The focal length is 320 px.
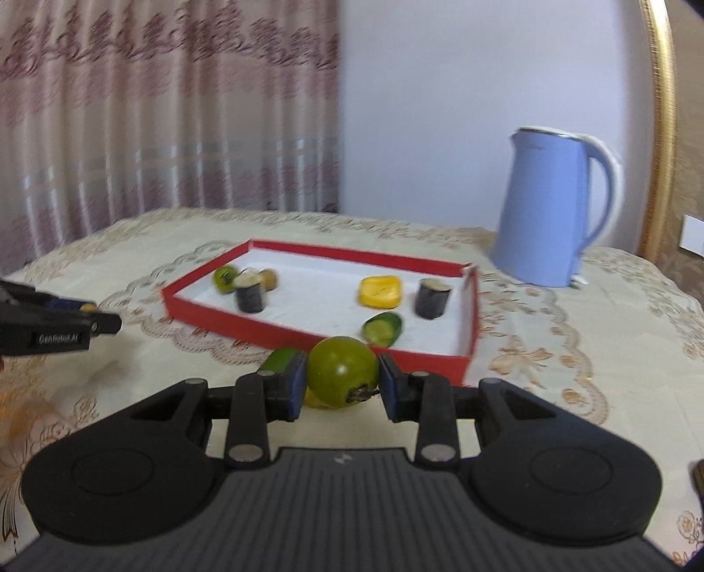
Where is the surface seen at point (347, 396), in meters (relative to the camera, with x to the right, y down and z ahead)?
(0.002, 0.046, 0.122)

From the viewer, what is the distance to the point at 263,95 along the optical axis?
1078 mm

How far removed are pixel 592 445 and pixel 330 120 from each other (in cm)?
149.4

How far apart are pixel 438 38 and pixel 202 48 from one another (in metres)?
0.87

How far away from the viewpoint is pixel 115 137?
0.77 metres

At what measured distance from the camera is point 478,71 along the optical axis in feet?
3.00

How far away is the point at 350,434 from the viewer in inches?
8.15

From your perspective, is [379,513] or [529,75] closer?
[379,513]

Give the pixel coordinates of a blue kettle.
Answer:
(549,211)

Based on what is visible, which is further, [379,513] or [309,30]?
[309,30]

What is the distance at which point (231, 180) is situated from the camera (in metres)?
1.09

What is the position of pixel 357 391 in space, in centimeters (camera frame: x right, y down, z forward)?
(0.6, 4.4, 12.2)

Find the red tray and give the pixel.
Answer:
[307, 339]

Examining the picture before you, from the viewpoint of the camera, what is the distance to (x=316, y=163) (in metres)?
1.40

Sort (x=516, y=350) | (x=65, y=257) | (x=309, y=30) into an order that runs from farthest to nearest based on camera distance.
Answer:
(x=309, y=30)
(x=65, y=257)
(x=516, y=350)

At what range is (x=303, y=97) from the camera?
1212 mm

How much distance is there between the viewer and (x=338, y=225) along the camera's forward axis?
65.6cm

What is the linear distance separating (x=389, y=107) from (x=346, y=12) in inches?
20.80

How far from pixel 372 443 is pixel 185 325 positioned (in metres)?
0.23
